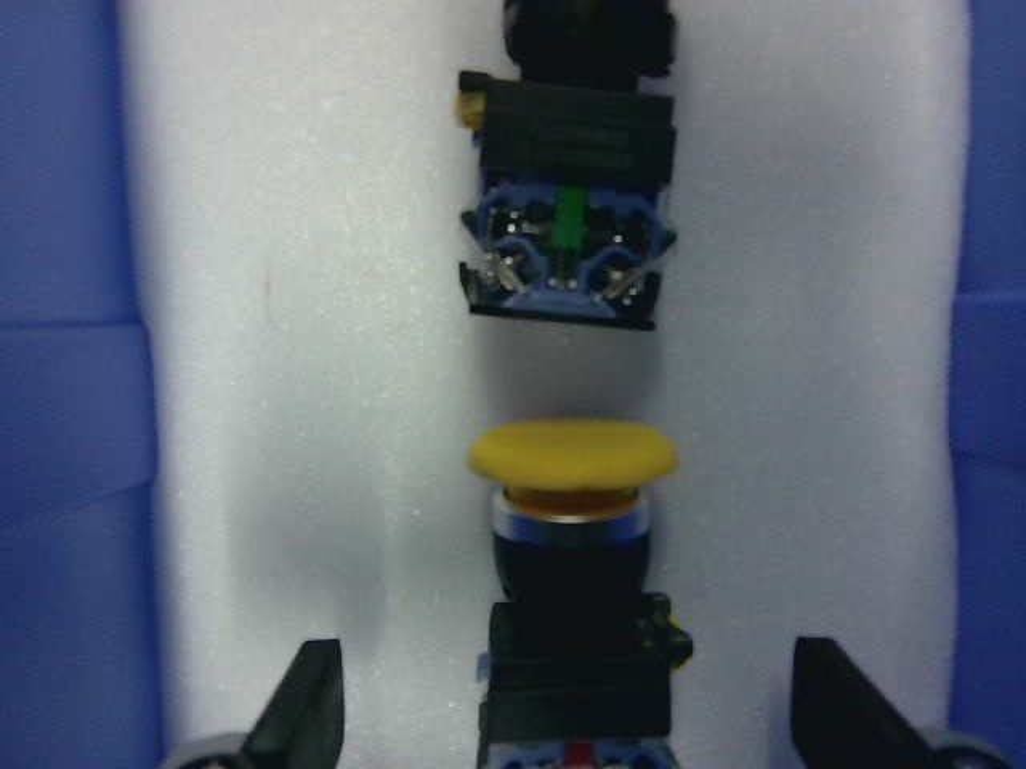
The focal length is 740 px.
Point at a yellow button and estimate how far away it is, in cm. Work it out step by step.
Location: (547, 455)
Endpoints: (468, 455), (675, 455)
Size in the image = 675 - 468 = 207 px
True size ≈ 4.1 cm
Distance = focal length × true size / size in the image = 740 × 4.1 / 207 = 14.7 cm
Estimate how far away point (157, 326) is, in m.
0.152
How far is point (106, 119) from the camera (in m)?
0.144
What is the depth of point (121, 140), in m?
0.149
